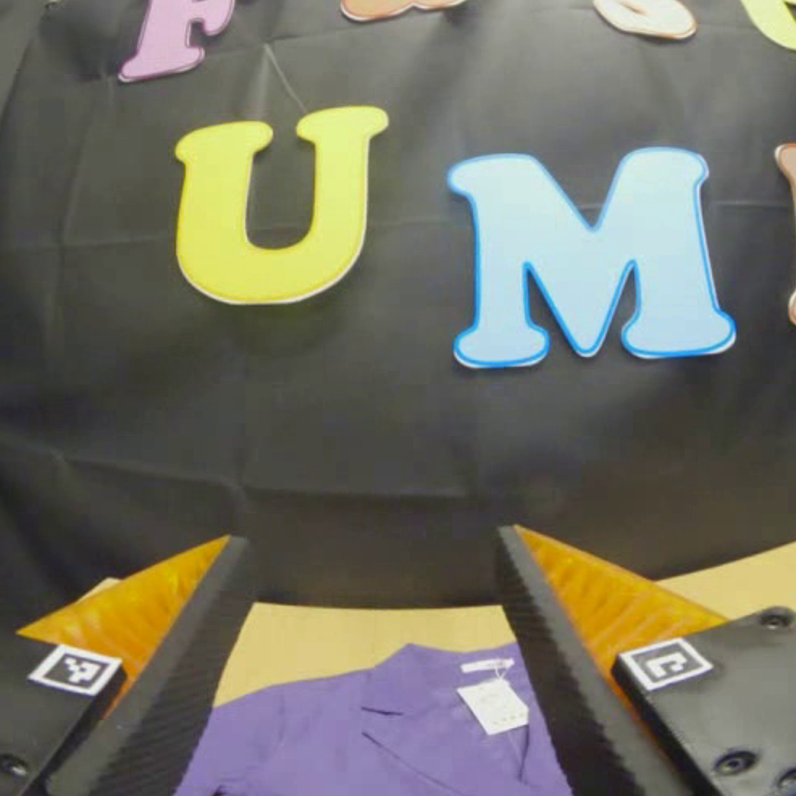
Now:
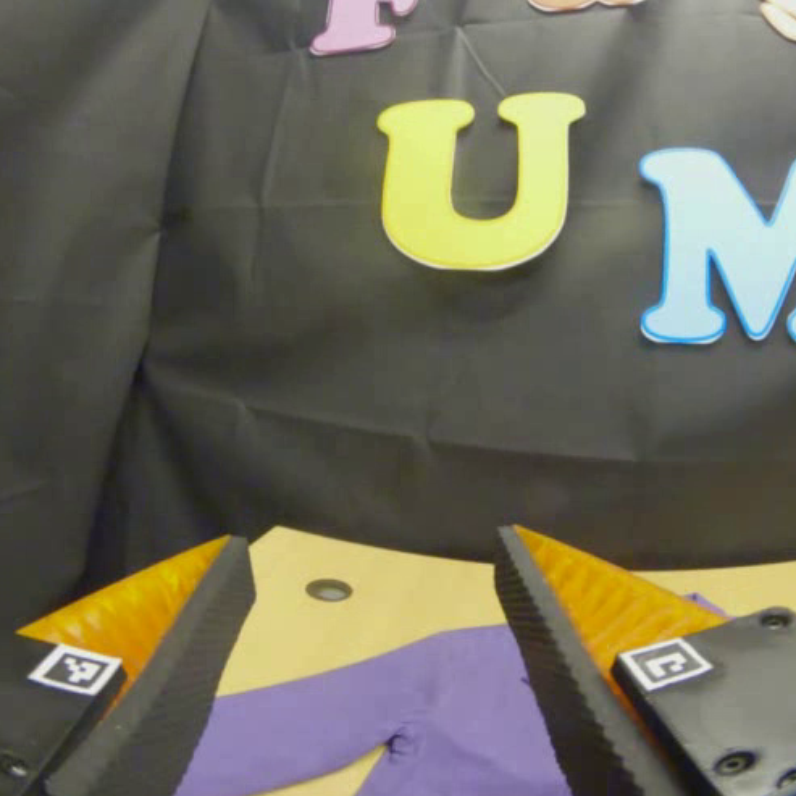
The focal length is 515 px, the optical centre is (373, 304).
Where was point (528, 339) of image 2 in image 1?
[331, 374]
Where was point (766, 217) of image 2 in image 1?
[590, 222]
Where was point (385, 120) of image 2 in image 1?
[182, 147]
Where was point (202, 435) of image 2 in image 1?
[31, 489]
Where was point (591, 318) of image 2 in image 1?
[402, 346]
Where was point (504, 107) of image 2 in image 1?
[303, 125]
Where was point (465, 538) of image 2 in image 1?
[294, 586]
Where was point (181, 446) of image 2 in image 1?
[15, 502]
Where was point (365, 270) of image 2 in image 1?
[167, 309]
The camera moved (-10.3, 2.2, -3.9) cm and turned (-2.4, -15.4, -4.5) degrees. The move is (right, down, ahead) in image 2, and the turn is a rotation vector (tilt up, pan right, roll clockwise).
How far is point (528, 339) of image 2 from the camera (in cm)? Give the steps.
Same point in image 1: (331, 374)
Lens distortion: too large to triangulate
Estimated depth ≈ 71.6 cm
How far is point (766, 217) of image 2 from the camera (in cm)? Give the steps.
Same point in image 1: (590, 222)
Lens distortion: too large to triangulate
Estimated depth ≈ 60.0 cm
